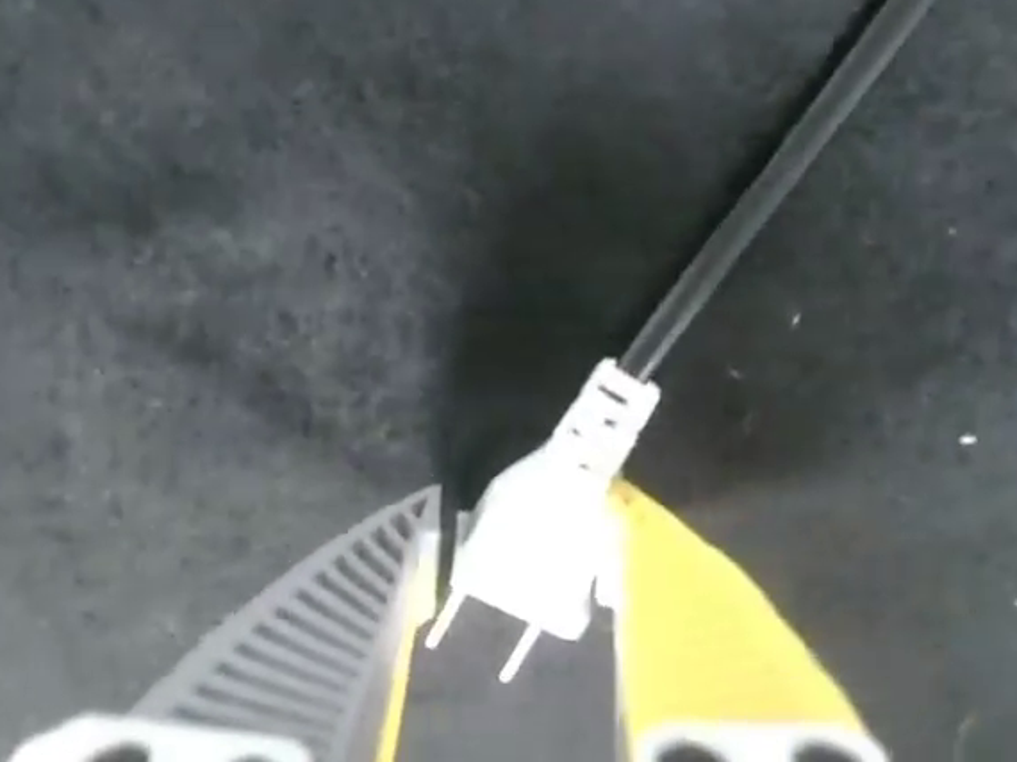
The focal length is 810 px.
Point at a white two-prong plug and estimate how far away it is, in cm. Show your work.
Location: (541, 539)
Opposite edges: (513, 614), (606, 359)
Apparent span = √((606 − 513)² + (614 − 359)²) = 271 px
Actual span ≈ 3.8 cm
Distance = focal length × actual span / apparent span = 810 × 3.8 / 271 = 11.4 cm
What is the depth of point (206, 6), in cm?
9.3
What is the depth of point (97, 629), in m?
0.138
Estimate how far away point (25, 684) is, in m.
0.144
